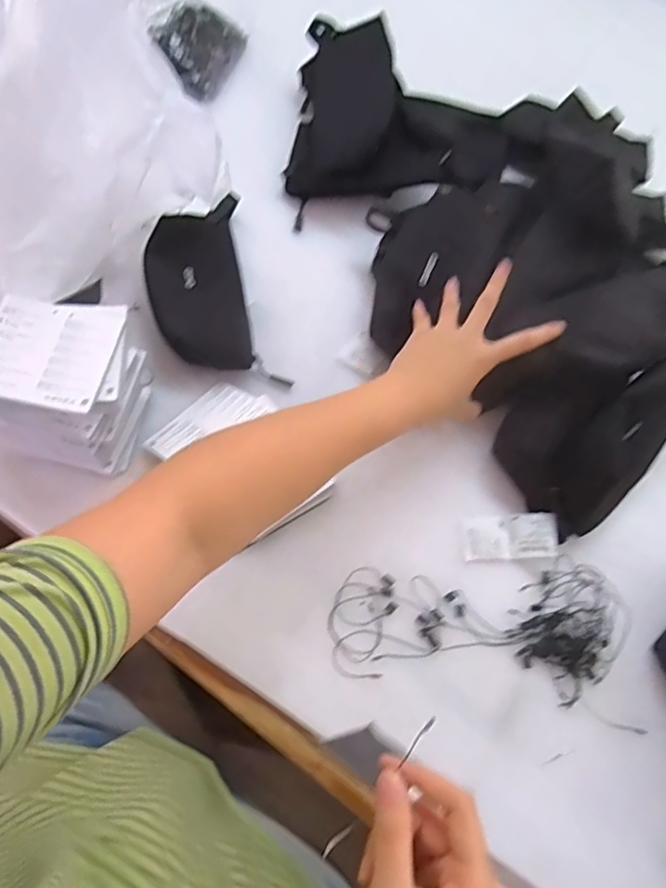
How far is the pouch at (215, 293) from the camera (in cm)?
57.0
